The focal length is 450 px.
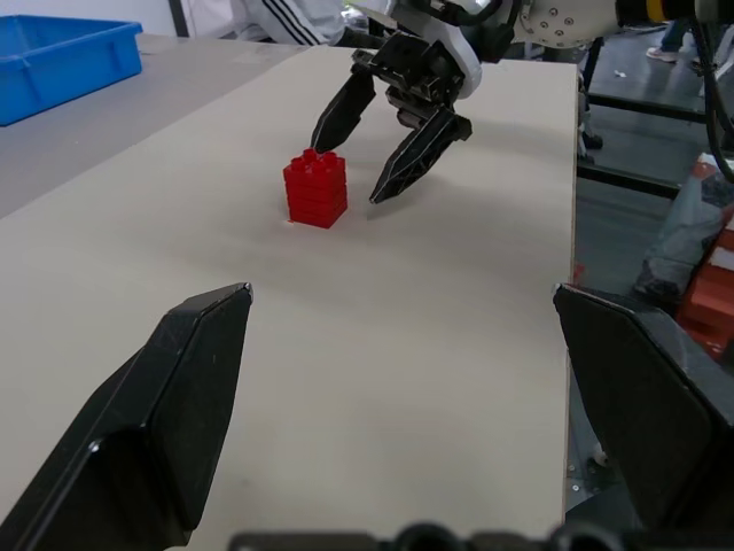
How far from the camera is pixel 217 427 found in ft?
0.256

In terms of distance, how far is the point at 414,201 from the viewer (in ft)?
1.057

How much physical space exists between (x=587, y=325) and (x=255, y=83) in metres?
0.572

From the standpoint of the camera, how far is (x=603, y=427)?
8.1 centimetres

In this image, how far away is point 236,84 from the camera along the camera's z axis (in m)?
0.571

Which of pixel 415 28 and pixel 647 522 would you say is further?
pixel 415 28

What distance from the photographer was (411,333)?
224 millimetres

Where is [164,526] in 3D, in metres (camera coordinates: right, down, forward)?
(-0.030, 0.037, 0.066)

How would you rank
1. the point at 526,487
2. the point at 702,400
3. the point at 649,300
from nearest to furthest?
the point at 702,400, the point at 526,487, the point at 649,300

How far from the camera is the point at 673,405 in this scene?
0.064 meters

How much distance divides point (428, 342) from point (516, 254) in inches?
3.61

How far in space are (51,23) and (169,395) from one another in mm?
819

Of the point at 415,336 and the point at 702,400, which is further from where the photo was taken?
the point at 415,336

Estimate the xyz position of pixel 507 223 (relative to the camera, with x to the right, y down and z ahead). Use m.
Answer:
(0.091, -0.035, 0.296)

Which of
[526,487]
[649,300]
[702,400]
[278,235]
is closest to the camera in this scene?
[702,400]

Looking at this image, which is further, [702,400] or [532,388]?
[532,388]

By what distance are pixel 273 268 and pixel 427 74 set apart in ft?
0.524

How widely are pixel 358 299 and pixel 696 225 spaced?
3.561 ft

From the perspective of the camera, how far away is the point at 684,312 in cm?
103.4

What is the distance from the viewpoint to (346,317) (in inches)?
9.25

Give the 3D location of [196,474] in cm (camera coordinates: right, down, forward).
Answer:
(-2.6, 3.1, 7.0)

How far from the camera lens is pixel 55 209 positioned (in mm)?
330

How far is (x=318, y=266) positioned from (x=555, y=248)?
14.4cm
